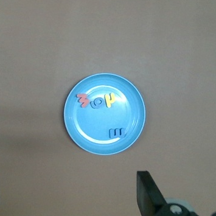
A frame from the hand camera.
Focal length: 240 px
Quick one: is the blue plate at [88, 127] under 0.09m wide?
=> no
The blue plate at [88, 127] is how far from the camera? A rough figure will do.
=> 0.58m
